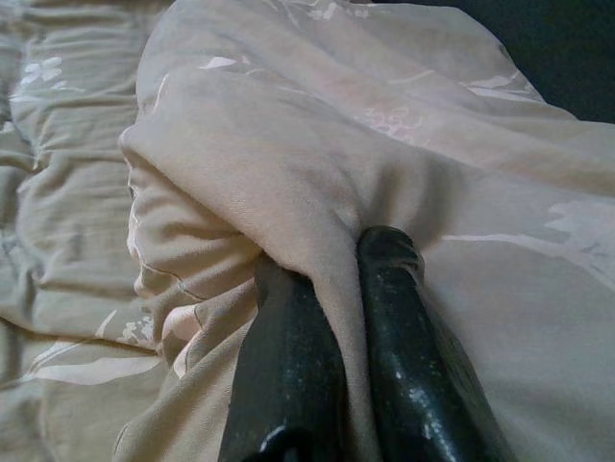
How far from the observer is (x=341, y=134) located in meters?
0.13

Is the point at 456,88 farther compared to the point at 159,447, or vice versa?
the point at 456,88

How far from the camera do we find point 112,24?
46.5 centimetres

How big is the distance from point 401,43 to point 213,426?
37.8cm

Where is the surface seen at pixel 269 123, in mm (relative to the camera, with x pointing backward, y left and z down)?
(-126, 14, -35)

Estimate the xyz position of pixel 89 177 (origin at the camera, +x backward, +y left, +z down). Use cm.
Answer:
(-36.1, 21.1, -5.1)

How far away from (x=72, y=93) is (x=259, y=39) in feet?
0.75

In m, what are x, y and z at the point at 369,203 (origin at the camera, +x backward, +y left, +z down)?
(-0.097, -0.015, -0.007)

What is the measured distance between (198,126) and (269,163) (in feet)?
0.16

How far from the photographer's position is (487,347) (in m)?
0.09

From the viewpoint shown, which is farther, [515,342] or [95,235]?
[95,235]

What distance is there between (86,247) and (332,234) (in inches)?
12.60

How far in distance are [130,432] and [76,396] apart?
223mm

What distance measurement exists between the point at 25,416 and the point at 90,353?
0.05m

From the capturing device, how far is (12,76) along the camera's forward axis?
405 millimetres

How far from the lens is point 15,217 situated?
333 millimetres

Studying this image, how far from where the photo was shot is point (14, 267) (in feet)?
1.00

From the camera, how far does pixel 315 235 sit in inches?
2.81

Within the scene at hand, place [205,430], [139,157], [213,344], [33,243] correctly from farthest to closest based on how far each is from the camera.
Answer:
[33,243]
[139,157]
[213,344]
[205,430]

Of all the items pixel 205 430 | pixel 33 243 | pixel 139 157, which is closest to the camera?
pixel 205 430

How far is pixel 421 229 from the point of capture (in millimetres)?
116

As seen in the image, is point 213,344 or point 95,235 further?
point 95,235

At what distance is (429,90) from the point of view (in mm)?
310
